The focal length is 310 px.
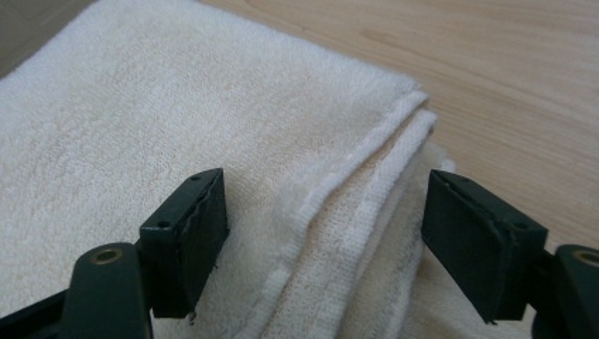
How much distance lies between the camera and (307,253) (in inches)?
3.09

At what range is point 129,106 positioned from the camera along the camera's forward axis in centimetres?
10.6

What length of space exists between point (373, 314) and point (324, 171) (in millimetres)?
44

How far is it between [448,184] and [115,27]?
0.429 ft

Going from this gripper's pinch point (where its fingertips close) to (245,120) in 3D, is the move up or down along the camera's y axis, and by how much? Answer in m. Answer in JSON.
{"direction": "up", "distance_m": 0.022}

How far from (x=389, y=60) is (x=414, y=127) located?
92mm

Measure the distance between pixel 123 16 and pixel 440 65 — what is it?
148 millimetres

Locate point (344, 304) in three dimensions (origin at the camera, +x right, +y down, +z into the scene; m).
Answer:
(0.011, 0.034, 0.077)

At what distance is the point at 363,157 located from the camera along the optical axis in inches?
3.28

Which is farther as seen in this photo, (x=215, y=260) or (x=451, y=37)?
(x=451, y=37)

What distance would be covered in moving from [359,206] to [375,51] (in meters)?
0.120

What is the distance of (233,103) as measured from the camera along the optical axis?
0.102 metres

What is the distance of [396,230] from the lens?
8.7 centimetres

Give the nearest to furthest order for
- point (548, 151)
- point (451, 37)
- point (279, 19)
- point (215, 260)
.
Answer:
1. point (215, 260)
2. point (548, 151)
3. point (451, 37)
4. point (279, 19)

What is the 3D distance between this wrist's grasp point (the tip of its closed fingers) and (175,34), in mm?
79

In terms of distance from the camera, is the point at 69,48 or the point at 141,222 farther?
the point at 69,48

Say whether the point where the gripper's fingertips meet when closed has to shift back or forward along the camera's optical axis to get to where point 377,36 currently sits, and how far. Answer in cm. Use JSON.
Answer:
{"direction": "forward", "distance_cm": 6.5}

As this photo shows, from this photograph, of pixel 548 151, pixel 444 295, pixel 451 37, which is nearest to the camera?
pixel 444 295

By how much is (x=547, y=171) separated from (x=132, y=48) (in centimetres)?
17.0

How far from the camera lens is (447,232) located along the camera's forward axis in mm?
80

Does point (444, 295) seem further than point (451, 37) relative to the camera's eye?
No

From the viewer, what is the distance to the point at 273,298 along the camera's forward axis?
2.70 inches

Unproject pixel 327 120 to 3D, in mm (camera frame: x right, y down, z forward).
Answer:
(8, -15, 93)

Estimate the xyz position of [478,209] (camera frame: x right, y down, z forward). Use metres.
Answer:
(0.041, 0.009, 0.070)

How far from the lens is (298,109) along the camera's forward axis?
9.6 cm

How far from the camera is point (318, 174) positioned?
0.087m

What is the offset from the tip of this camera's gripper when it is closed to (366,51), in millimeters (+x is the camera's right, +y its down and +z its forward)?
(29, -73, 60)
